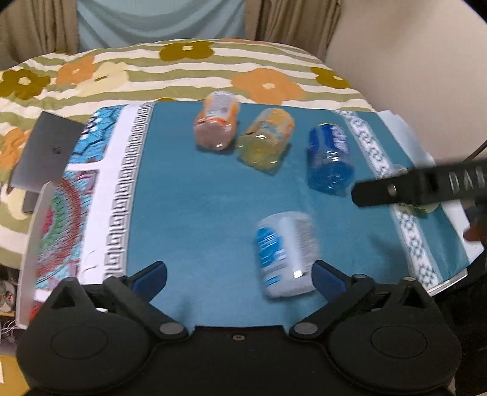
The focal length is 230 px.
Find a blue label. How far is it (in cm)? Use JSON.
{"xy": [269, 242], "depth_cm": 21.9}
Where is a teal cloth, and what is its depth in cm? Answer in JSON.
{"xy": [200, 205], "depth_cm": 28.1}
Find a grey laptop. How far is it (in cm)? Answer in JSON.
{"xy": [54, 135], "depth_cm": 46.5}
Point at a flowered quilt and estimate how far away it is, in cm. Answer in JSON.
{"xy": [268, 73], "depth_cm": 82.8}
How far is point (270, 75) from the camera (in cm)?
81.9
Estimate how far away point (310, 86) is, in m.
0.822
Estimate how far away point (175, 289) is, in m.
0.226
